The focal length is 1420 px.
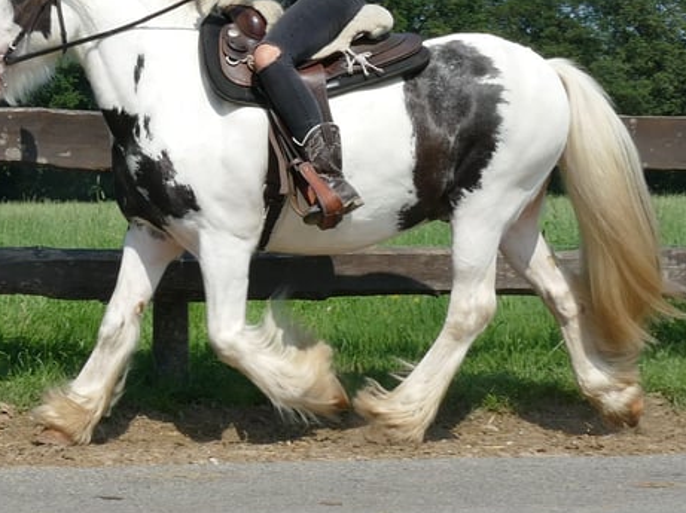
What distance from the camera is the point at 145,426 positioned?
22.5ft

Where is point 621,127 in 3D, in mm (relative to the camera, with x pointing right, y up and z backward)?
(1339, 624, -6898)

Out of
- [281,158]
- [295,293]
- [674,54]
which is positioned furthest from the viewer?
[674,54]

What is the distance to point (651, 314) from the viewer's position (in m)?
7.09

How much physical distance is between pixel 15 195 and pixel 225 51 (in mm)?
38958

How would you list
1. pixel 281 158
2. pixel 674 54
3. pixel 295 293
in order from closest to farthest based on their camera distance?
pixel 281 158
pixel 295 293
pixel 674 54

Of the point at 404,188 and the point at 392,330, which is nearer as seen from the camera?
the point at 404,188

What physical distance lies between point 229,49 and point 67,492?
2113 millimetres

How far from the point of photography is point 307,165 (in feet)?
20.0

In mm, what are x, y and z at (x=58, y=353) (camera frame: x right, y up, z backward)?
(-1550, -528, -7736)

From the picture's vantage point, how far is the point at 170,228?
6362 millimetres

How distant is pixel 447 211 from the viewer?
6679 mm

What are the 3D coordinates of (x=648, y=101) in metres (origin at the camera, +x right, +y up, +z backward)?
(10.67, 5.42, -50.17)

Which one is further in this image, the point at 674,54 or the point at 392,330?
the point at 674,54

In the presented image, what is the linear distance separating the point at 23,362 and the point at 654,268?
3320 mm

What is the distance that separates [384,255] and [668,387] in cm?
161

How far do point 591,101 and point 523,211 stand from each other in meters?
0.62

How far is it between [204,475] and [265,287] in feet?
6.12

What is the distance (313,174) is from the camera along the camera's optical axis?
608 centimetres

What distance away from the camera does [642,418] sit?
23.3 feet

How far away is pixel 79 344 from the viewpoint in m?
7.82

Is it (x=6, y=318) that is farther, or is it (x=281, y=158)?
(x=6, y=318)

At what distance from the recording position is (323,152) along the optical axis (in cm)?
609
